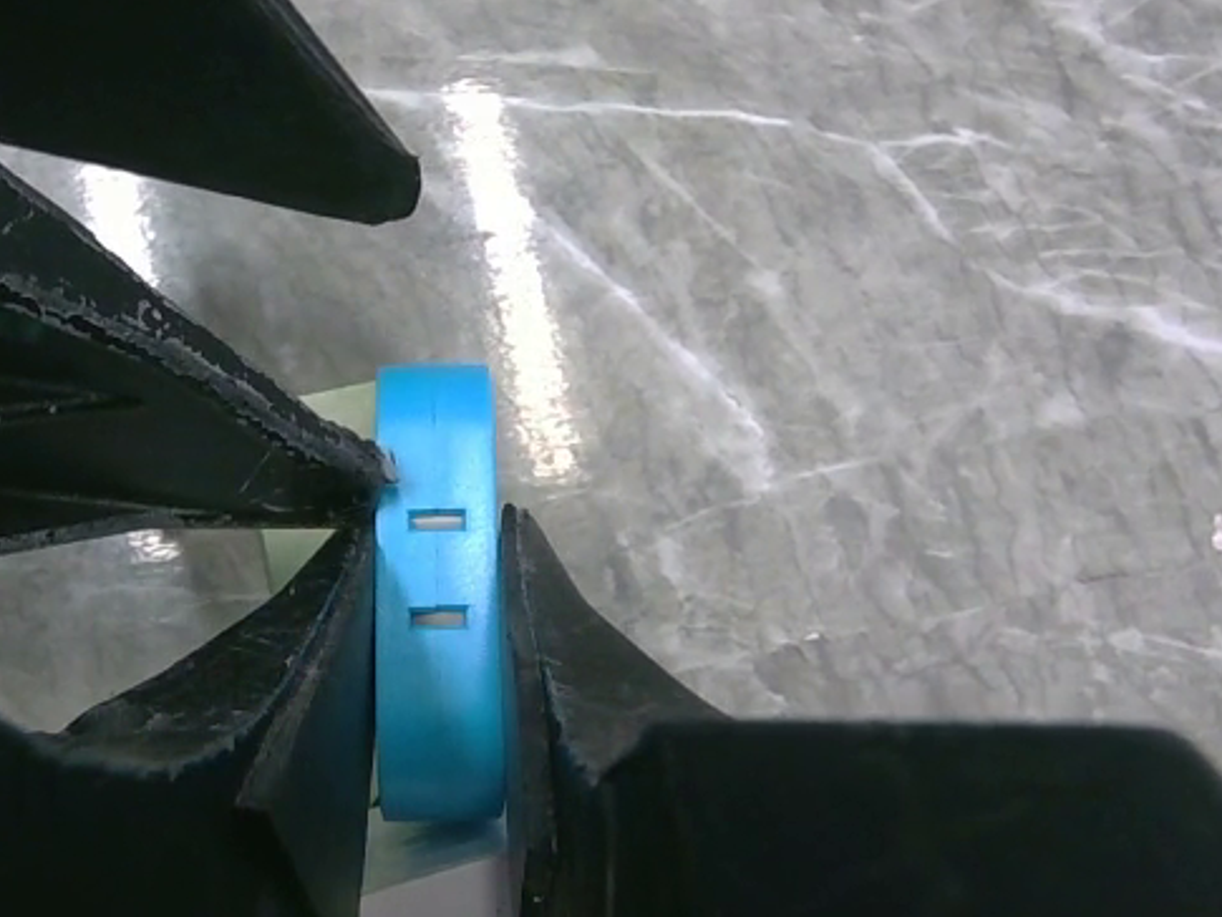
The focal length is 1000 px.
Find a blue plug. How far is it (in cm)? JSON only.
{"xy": [437, 447], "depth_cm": 13.3}
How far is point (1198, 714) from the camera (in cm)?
22.1
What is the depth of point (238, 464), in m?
0.116
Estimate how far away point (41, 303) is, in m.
0.092
